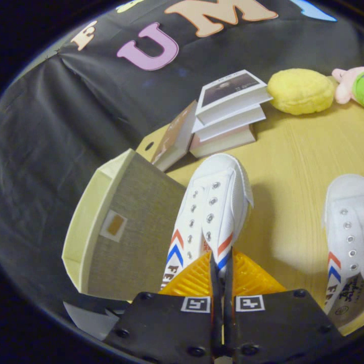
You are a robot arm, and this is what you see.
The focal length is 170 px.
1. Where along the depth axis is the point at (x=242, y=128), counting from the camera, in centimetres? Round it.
32 centimetres.
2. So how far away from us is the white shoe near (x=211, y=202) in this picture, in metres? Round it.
0.15 metres, roughly.
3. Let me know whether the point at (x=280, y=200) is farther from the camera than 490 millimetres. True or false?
false
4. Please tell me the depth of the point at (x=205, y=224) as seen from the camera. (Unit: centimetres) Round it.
That's 14 centimetres.
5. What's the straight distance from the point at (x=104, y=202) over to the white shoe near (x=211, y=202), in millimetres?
Looks like 150 millimetres.
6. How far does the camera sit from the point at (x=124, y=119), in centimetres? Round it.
The depth is 100 centimetres.
